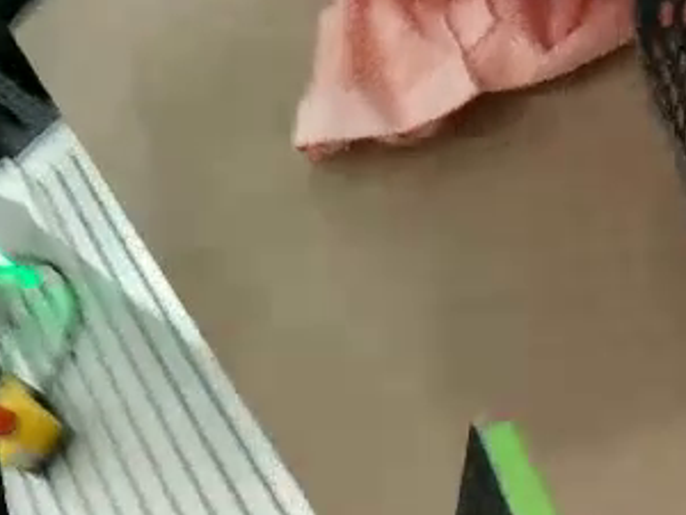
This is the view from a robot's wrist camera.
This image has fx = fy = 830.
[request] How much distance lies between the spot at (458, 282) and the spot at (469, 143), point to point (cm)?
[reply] Around 12 centimetres.
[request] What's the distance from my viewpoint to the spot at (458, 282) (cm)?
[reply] Around 60 centimetres.
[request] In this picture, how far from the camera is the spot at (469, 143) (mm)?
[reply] Around 653 millimetres.
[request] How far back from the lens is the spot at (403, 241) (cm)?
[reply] Around 64 centimetres.
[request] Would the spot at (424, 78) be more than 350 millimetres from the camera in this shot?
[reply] Yes.
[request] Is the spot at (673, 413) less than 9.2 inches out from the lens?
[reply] No.
